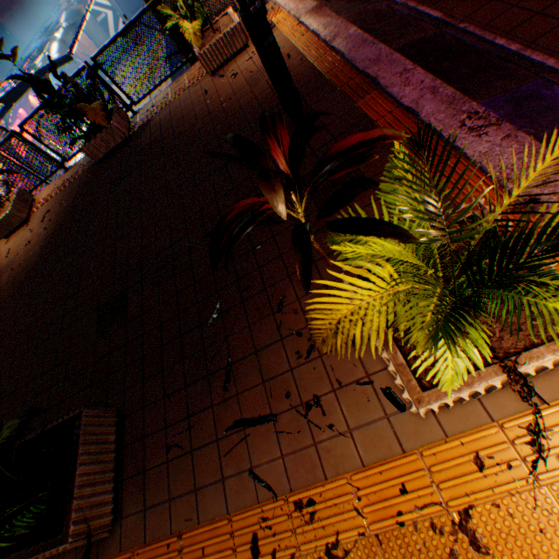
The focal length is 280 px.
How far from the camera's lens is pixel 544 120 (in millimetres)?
2371

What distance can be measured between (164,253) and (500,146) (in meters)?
3.96

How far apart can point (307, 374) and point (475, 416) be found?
1.17 meters

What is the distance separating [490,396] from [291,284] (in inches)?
68.8

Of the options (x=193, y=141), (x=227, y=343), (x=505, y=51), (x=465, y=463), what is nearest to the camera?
(x=465, y=463)

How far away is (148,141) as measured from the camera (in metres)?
6.02

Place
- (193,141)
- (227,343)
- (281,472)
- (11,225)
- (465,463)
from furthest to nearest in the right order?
(11,225)
(193,141)
(227,343)
(281,472)
(465,463)

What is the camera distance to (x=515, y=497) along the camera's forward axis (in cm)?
154

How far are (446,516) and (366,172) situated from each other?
287 cm

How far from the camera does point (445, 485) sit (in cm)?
168

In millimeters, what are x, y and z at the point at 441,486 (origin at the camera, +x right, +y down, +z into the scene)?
(979, 1249, 1689)

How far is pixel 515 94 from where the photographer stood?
2617mm

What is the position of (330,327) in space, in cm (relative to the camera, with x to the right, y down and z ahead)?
(28, 26, 151)

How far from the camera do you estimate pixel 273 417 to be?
233cm

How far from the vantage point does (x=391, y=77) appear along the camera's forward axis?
3334mm

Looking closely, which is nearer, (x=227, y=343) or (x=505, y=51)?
(x=227, y=343)

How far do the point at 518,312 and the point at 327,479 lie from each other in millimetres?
1637

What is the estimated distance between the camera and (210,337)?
2.99 meters

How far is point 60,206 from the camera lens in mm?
6742

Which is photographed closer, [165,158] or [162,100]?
[165,158]

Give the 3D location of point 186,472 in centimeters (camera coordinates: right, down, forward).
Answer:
(-82, 171, 247)

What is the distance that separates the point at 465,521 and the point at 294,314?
68.9 inches

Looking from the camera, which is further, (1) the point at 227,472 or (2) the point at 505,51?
(2) the point at 505,51
